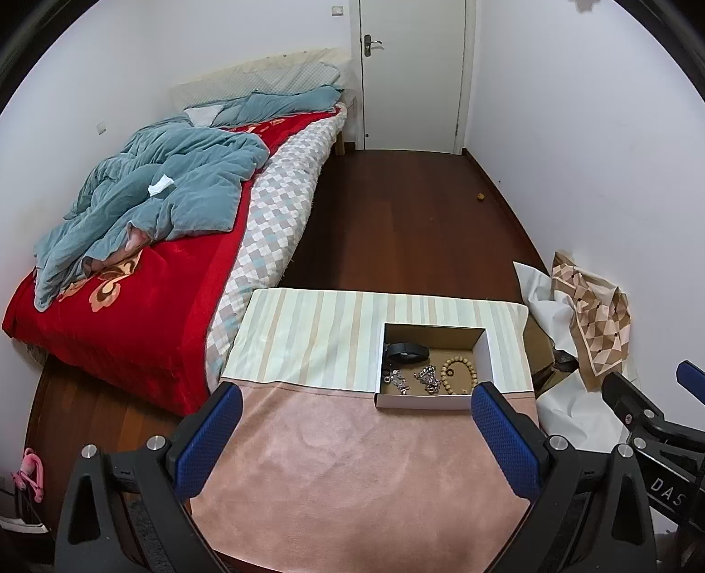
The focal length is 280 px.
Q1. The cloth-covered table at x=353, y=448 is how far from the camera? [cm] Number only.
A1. 36.0

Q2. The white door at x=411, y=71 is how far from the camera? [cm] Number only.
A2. 160.2

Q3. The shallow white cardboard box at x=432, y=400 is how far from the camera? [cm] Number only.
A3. 35.6

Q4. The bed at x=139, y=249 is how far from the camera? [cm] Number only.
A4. 62.4

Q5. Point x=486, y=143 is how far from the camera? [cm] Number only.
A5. 161.6

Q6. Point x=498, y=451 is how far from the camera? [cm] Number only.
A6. 7.7

